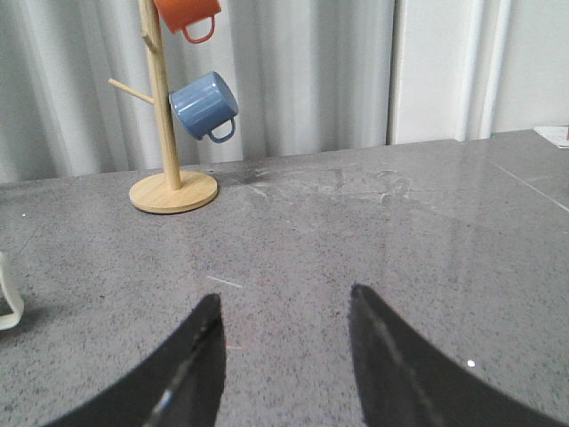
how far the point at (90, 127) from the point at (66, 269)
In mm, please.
321
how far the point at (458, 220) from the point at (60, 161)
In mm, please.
639
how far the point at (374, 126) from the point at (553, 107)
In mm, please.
346
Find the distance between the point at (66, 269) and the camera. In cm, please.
49.5
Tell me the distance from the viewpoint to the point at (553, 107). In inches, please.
33.1
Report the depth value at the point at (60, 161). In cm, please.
75.4
